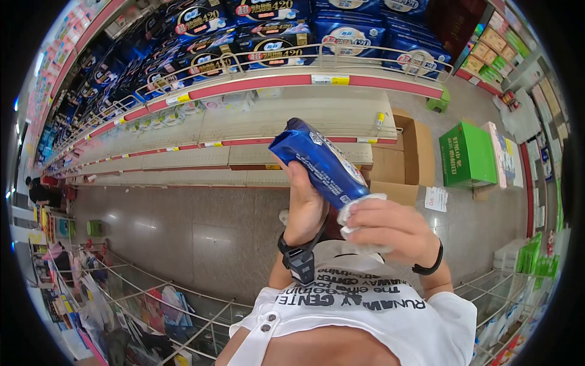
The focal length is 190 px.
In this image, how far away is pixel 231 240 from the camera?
4.612 feet

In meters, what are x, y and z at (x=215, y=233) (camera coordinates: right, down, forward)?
(-0.629, 0.438, 1.431)

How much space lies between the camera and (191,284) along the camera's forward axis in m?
1.37

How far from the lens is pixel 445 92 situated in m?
1.17

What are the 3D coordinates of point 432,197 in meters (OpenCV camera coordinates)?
(1.259, 0.148, 1.300)

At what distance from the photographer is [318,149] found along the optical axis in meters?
0.18

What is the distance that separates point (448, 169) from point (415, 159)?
491mm

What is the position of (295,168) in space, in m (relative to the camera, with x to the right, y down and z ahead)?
(0.005, -0.012, 0.195)

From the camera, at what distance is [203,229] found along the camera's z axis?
56.85 inches

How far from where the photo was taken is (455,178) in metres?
1.17

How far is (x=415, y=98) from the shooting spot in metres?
1.46

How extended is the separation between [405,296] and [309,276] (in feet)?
0.52

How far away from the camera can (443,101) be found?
1.25m

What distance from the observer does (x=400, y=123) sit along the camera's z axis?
4.432 feet

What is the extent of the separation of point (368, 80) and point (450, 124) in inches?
76.56

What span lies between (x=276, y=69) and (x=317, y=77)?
0.09 meters

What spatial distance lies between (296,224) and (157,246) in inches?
73.66
